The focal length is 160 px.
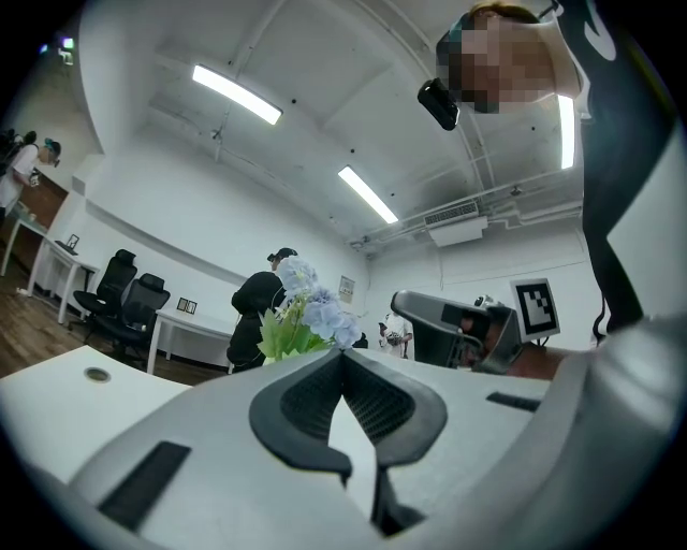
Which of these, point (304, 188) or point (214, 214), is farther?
point (304, 188)

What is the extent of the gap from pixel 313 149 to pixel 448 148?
1.95m

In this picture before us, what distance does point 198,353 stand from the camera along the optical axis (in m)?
1.75

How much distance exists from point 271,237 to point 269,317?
275.6 centimetres

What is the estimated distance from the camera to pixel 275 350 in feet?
0.69

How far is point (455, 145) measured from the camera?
1583 mm

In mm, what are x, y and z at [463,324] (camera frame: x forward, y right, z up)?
(131, 117, -50)

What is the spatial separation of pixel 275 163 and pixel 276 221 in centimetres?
101.1

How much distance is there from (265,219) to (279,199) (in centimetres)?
53.7

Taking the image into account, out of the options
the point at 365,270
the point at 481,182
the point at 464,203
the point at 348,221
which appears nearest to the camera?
the point at 481,182

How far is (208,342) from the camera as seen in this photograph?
1885 millimetres

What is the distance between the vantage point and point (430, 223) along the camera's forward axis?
8.010 feet

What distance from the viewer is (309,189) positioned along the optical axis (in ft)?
9.20

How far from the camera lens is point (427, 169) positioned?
2.09 metres

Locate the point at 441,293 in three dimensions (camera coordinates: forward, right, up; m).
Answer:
(2.732, 1.872, -0.394)

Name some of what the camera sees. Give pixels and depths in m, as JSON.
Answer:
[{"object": "flowers", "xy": [311, 312], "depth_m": 0.203}]

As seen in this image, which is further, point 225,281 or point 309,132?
point 225,281

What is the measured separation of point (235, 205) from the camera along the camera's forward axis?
2.28m
